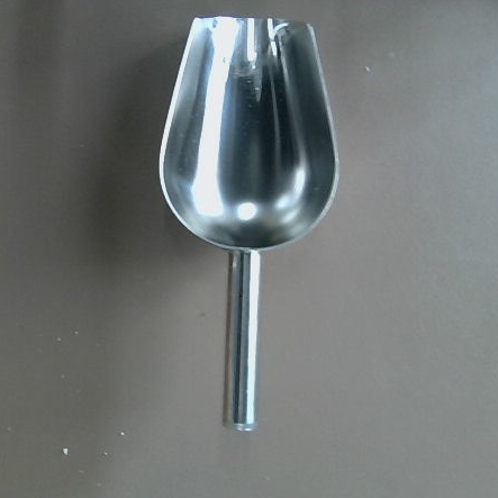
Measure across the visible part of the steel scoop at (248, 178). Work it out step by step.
Actual size ≈ 23.4 cm
Endpoints: (248, 18), (248, 429)
Apparent size = 429 - 18 = 411 px
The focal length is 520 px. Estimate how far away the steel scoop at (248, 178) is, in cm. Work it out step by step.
Distance from the camera = focal length * actual size / apparent size = 520 * 23.4 / 411 = 29.6 cm
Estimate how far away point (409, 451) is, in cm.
32.7
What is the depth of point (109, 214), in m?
0.322
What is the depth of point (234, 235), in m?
0.283
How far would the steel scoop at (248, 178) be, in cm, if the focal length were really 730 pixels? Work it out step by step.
Distance from the camera = focal length * actual size / apparent size = 730 * 23.4 / 411 = 41.6 cm
